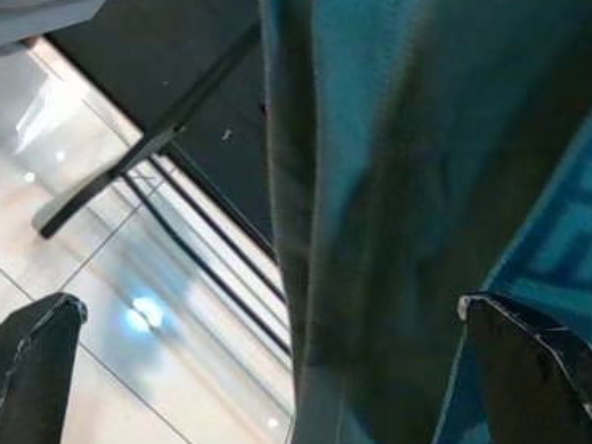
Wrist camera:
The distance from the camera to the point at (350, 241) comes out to 13.4 cm.
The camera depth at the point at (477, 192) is 14.2 cm.
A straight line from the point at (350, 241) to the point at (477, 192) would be 3.0 cm long.
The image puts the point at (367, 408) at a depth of 14.6 cm.
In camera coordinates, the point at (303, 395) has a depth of 15.5 cm.
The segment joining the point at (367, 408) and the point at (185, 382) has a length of 104.9 cm.
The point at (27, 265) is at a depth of 103.2 cm.
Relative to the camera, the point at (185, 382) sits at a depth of 114.3 cm.
